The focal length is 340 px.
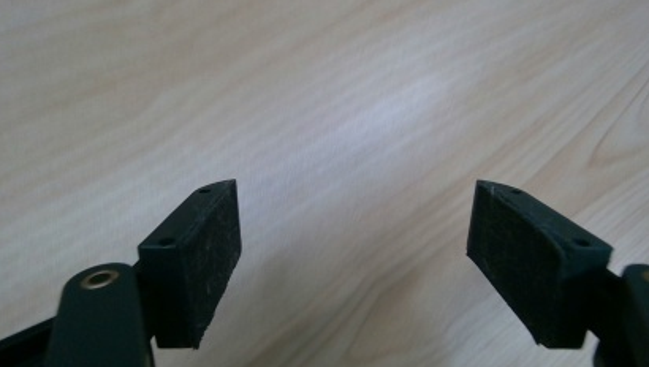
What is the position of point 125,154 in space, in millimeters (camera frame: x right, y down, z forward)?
(-81, -12, 139)

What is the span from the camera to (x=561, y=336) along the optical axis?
2.54 inches

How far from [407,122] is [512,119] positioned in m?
0.05

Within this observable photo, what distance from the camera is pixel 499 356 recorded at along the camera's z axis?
4.54 inches

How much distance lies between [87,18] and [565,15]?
0.788 feet

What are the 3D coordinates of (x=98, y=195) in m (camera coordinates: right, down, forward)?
(-0.088, 0.005, 0.132)

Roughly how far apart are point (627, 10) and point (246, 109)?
0.20 meters

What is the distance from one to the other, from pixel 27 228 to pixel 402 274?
14.0 centimetres

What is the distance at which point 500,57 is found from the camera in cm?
16.5

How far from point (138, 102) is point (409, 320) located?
14.1 cm

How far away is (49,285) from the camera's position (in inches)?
4.67

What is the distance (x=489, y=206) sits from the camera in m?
0.08

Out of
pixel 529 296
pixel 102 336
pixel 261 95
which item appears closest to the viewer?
pixel 102 336

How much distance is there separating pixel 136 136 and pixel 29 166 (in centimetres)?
4.2

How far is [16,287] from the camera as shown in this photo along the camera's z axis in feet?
0.39

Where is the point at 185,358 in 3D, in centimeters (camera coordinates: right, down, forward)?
(-4.6, 5.8, 11.2)

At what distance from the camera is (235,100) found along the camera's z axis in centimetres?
15.1

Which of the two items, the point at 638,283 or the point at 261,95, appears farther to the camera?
the point at 261,95

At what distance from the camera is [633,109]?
6.13 inches

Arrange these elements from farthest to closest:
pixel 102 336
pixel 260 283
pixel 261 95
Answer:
pixel 261 95
pixel 260 283
pixel 102 336

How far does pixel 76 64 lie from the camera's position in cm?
15.5

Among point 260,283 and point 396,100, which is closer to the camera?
point 260,283

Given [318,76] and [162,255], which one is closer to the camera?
[162,255]
